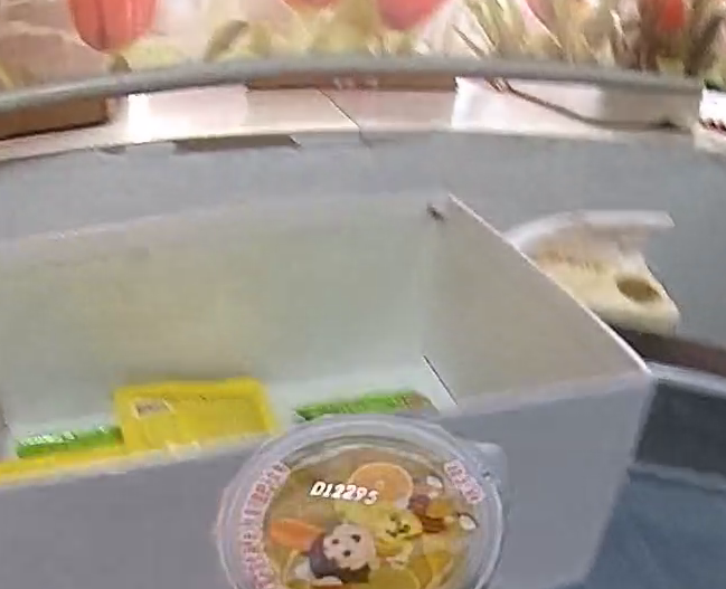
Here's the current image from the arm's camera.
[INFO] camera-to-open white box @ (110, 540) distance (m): 0.193
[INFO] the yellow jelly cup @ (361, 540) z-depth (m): 0.103
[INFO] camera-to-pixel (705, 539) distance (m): 0.322
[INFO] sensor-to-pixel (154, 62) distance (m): 0.457
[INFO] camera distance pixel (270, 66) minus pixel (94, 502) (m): 0.297
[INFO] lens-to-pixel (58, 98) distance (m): 0.436
